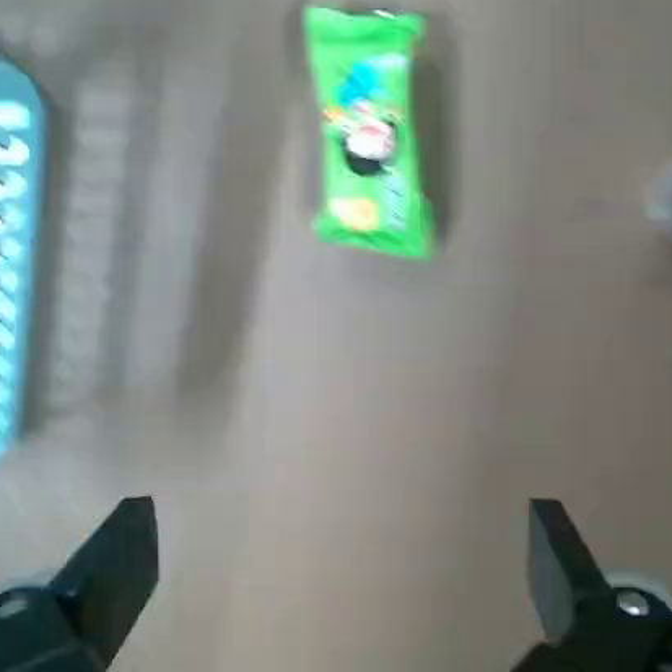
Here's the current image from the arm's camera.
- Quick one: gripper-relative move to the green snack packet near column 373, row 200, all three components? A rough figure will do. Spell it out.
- right by zero inches, up by three inches, forward by seven inches
